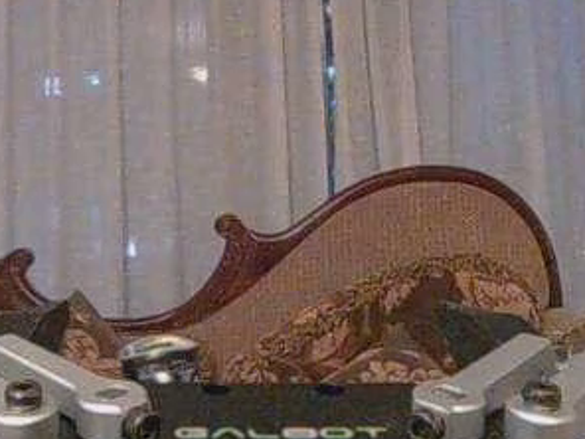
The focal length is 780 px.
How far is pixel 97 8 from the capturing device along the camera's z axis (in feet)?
8.638

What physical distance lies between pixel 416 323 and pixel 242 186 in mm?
1066

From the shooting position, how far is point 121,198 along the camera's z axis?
2.650m

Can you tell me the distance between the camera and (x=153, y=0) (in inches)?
103.67

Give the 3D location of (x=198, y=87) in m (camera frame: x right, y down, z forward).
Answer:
(-0.326, -0.457, 2.640)

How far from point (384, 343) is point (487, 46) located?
1359mm

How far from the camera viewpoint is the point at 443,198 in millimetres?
2003

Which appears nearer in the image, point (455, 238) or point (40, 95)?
point (455, 238)

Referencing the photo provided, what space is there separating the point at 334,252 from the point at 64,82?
4.085ft

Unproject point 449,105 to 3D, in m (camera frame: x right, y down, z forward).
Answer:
(0.532, -0.392, 2.671)

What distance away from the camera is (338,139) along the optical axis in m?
2.675

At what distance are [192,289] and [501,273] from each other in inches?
47.05

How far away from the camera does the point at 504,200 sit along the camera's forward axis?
2018 mm

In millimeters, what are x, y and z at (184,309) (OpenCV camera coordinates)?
(-284, 233, 2045)

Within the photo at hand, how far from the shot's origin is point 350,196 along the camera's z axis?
2.037 metres

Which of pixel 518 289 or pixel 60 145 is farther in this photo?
pixel 60 145

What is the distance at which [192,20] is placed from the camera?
2.636 meters

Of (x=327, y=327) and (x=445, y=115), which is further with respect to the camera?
(x=445, y=115)

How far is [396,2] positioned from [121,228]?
1233 mm

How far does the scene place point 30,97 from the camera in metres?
2.639

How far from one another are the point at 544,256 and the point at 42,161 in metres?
1.652
